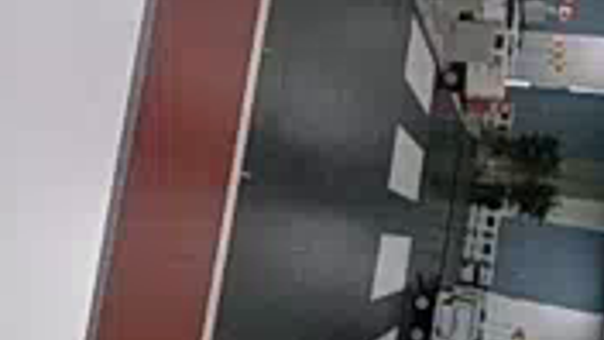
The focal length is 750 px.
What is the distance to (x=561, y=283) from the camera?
1385.6 centimetres

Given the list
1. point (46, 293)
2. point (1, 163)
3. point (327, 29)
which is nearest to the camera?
point (1, 163)

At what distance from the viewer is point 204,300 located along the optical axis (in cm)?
293.5

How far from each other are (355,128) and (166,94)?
2811 mm

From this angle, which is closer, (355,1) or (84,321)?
(84,321)

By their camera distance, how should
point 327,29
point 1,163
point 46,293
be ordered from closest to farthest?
point 1,163 → point 46,293 → point 327,29

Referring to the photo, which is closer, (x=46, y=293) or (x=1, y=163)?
(x=1, y=163)

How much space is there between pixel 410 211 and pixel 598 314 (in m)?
7.131

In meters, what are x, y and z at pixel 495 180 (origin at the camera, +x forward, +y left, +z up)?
(14.043, -3.285, -0.139)

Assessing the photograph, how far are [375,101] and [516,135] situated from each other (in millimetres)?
8811

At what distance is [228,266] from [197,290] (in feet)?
1.032

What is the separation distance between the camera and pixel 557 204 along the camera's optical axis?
45.596 feet

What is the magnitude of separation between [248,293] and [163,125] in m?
1.339

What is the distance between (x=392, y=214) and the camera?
22.970ft

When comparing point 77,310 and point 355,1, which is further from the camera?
point 355,1

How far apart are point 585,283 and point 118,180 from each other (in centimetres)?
1285.2

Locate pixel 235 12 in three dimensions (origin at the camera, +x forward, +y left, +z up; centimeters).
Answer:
(279.7, 25.6, 59.8)

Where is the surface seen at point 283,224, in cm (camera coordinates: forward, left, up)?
(383.2, 11.1, -27.1)

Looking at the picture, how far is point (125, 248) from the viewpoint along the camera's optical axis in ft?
7.362

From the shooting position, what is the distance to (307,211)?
165.95 inches

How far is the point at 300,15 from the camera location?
3.586 meters

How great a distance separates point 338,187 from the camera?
4.844 meters

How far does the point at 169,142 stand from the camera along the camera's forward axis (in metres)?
2.413
